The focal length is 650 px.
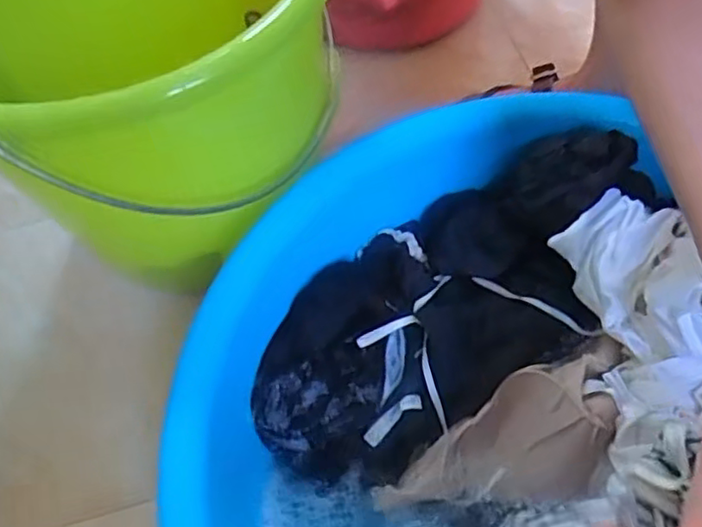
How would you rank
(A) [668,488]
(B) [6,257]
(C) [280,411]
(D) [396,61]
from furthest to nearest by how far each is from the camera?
(D) [396,61]
(B) [6,257]
(C) [280,411]
(A) [668,488]

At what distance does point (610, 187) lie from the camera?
444mm

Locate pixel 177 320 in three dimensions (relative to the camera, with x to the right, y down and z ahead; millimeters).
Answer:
(-156, 52, 586)

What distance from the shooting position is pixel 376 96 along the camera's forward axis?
717 millimetres

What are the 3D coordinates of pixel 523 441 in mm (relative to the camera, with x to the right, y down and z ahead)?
(117, 121, 445)

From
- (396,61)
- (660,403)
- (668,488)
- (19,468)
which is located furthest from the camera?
(396,61)

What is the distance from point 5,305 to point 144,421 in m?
0.18

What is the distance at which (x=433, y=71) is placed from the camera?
0.73m

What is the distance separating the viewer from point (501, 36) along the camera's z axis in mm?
742

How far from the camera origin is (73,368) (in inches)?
22.80

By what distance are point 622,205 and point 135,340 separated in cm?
41.7

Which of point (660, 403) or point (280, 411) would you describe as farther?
point (280, 411)

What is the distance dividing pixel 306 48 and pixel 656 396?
1.004ft

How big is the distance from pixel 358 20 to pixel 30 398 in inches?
18.97

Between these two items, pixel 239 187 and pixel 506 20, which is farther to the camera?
pixel 506 20

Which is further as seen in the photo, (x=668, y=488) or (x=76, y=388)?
(x=76, y=388)

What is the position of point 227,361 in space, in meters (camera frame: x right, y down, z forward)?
(-0.086, 0.068, 0.455)

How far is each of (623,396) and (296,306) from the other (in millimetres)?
227

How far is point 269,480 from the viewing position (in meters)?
0.47

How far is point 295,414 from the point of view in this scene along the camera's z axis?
17.91 inches

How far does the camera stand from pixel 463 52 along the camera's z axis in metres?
0.74

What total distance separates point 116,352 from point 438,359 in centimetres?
30.4

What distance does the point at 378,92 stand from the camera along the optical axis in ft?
2.35
